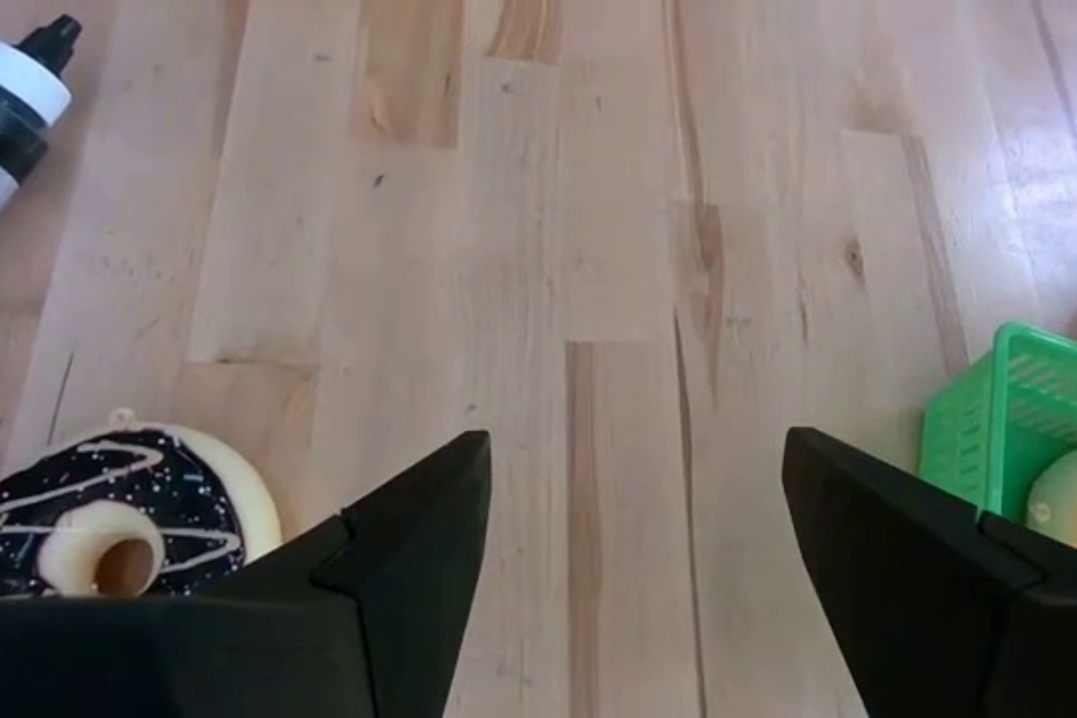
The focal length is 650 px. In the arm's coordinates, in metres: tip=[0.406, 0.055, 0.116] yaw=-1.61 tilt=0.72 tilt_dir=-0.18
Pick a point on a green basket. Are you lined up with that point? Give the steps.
Green basket: at (1074, 399)
Where the gripper would land if lowered vertically: (578, 530)
Offset right in the picture ≈ 0.181 m
Offset up in the picture ≈ 0.047 m
Picture right, in the arm's axes = (cos(yaw), sin(yaw)) = (cos(-1.61), sin(-1.61)) = (-0.039, -0.999)
Picture up, in the arm's axes = (-sin(yaw), cos(yaw)) = (0.999, -0.039)
Move = offset right * picture right + offset up * picture up = 0.181 * (-0.039, -0.999) + 0.047 * (0.999, -0.039) = (0.040, -0.183) m
Target = tip + move = (0.406, 0.055) + (0.040, -0.183) = (0.446, -0.128) m
Distance to move = sqrt(0.040^2 + (-0.183)^2) = 0.187 m
Lined up (within 0.02 m)? 0.187 >= 0.02, so no
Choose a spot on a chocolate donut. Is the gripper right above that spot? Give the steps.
Chocolate donut: at (94, 521)
Where the gripper would land if lowered vertically: (578, 530)
Offset right in the picture ≈ -0.138 m
Offset up in the picture ≈ -0.004 m
Picture right, in the arm's axes = (cos(yaw), sin(yaw)) = (cos(-1.61), sin(-1.61)) = (-0.039, -0.999)
Picture up, in the arm's axes = (-sin(yaw), cos(yaw)) = (0.999, -0.039)
Move = offset right * picture right + offset up * picture up = -0.138 * (-0.039, -0.999) + (-0.004) * (0.999, -0.039) = (0.001, 0.138) m
Target = tip + move = (0.406, 0.055) + (0.001, 0.138) = (0.407, 0.193) m
Distance to move = sqrt(0.001^2 + 0.138^2) = 0.138 m
Lined up (within 0.02 m)? 0.138 >= 0.02, so no
